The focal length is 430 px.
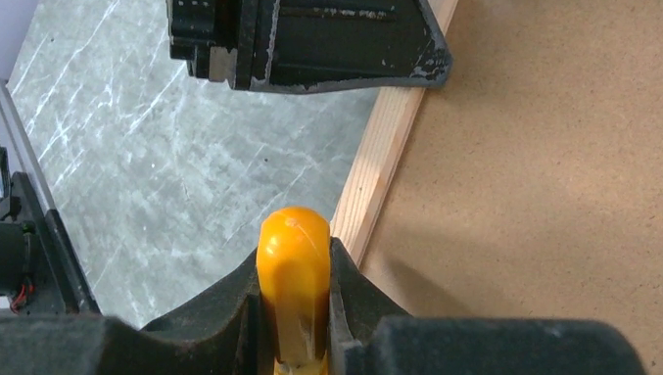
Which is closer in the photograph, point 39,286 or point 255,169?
point 255,169

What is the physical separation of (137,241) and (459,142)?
0.236m

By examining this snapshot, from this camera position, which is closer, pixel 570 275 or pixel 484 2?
pixel 570 275

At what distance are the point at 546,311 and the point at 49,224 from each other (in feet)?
1.341

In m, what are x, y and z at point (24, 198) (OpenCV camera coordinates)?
(-0.300, 0.010, 0.403)

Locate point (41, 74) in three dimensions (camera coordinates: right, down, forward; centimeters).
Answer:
(-31.6, -12.3, 45.1)

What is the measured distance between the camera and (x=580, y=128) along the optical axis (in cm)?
13.9

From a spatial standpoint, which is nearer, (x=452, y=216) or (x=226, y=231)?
(x=452, y=216)

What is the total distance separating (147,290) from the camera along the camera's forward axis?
28.0cm

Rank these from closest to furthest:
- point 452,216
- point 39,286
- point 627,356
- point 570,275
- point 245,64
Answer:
point 627,356
point 245,64
point 570,275
point 452,216
point 39,286

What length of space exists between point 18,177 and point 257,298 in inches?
17.82

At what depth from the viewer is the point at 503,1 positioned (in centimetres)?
15.9

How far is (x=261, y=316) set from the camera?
0.299ft

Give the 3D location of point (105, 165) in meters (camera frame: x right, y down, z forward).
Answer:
(-0.184, -0.018, 0.338)

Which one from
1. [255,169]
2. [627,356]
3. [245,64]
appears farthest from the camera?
[255,169]

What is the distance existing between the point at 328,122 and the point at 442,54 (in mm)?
72

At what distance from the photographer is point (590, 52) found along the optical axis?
0.461ft

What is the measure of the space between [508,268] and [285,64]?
0.100 meters

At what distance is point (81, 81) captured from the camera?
0.387 m

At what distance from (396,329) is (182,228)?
0.255 m

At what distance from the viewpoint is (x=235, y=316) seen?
76 mm

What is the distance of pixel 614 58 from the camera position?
0.446 feet

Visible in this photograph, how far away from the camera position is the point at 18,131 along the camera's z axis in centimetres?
46.3
